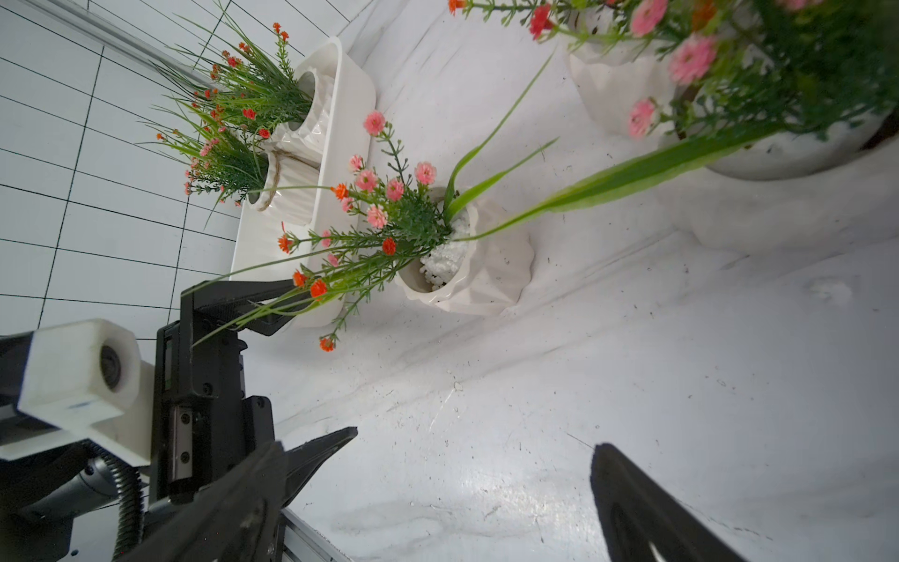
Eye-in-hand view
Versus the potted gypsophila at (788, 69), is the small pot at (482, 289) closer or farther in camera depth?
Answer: farther
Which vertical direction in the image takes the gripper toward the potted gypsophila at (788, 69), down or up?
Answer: up
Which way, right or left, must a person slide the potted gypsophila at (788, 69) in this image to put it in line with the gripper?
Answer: left
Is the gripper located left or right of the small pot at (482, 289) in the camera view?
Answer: left
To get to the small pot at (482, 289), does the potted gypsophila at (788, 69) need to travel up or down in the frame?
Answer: down
